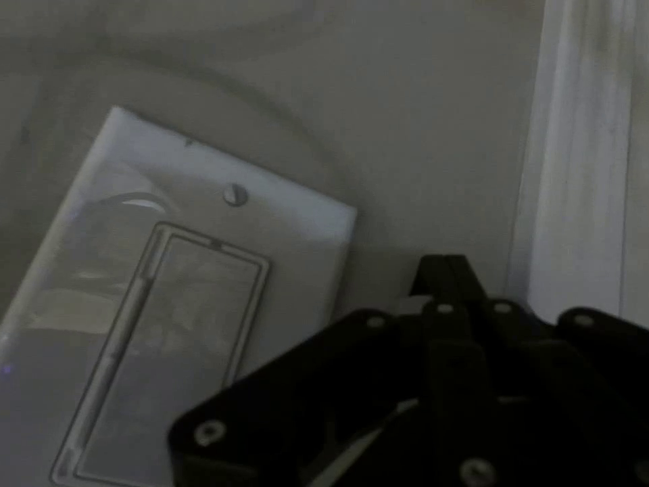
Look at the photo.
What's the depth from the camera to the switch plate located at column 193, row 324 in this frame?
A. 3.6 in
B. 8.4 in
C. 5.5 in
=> C
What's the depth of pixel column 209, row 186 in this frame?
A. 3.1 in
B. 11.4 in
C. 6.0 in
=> C
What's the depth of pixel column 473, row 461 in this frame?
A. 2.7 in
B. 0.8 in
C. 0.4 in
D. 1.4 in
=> A
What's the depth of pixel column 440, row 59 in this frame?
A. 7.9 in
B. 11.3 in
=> A
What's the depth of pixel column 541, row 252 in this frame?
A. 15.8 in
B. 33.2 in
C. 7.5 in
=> C
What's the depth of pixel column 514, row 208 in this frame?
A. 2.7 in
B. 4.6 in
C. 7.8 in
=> C
